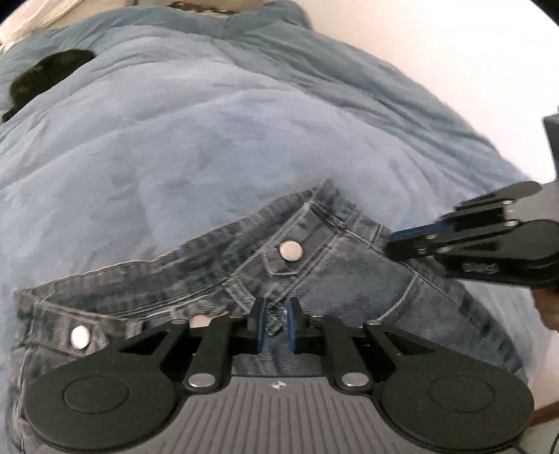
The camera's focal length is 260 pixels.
In terms of distance to the camera, which is greater: the spot at (252,279) or the spot at (373,181)?
the spot at (373,181)
The spot at (208,224) is how far from the spot at (361,264)? Give it in centimeters.
Close to 13.4 centimetres.
What's the distance to the spot at (416,145) from the camera position? Give it in centimeters.
Roughly 51.5 centimetres.
I want to know how far the spot at (398,196) is from the camera. Give it in centimeters.
About 28.4 centimetres from the camera.
Compute the depth of the spot at (208,224) in camera coordinates. Give it in centimeters.
Estimated at 22.0 centimetres.
What distance is the spot at (337,239) from the camera at? Give it in centimeters.
Somewhere near 21.7 centimetres.
